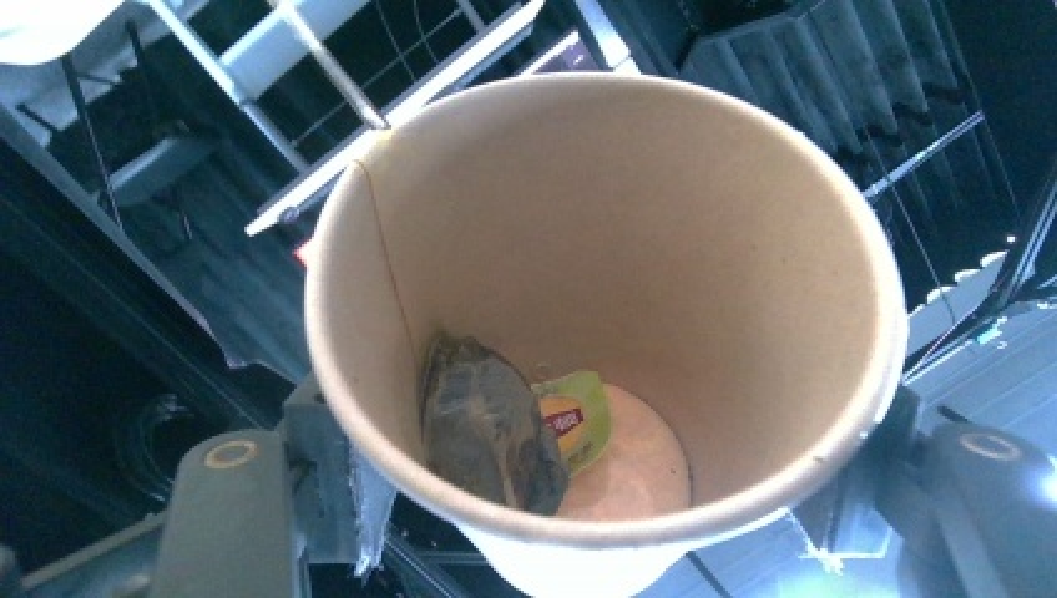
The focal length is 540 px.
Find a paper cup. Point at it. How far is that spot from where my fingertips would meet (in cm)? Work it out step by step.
Where the fingertips would meet: pixel (570, 330), depth ≈ 11.2 cm
Paper cup: pixel (599, 310), depth ≈ 14.0 cm
Ahead = object depth − fingertip depth = 14.0 − 11.2 = 2.8 cm
Right of the fingertips ≈ 1.0 cm
Down from the fingertips ≈ -0.4 cm
Total distance = √(ahead² + right² + down²) = √(2.8² + 1.0² + (-0.4)²) = 3.0 cm
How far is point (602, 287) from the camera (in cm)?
13.2
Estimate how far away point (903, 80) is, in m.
1.952
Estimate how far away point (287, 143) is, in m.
1.846
